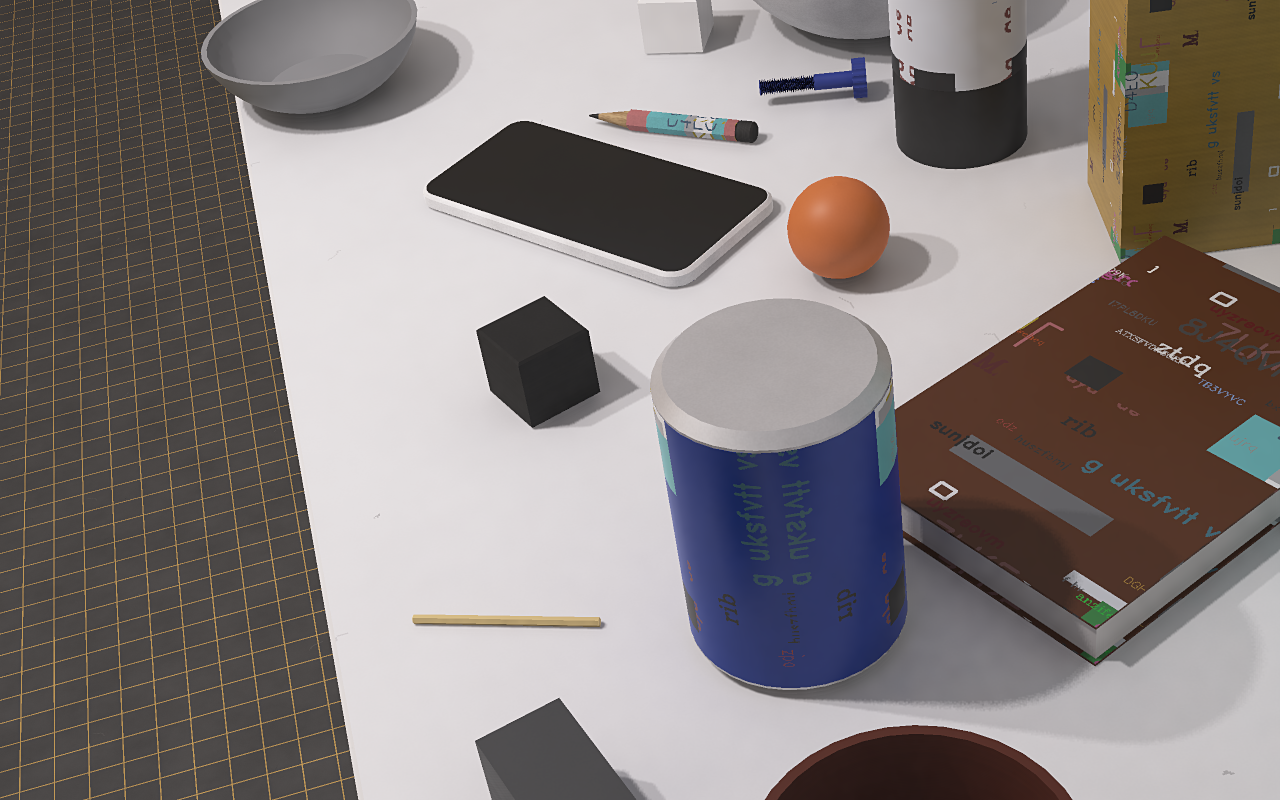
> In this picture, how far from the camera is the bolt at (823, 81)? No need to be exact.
The bolt at (823, 81) appears at a camera distance of 89cm.
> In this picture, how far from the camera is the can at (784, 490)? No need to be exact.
The can at (784, 490) appears at a camera distance of 55cm.
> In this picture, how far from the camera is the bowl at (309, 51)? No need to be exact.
The bowl at (309, 51) appears at a camera distance of 100cm.
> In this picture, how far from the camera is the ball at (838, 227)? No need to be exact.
The ball at (838, 227) appears at a camera distance of 75cm.
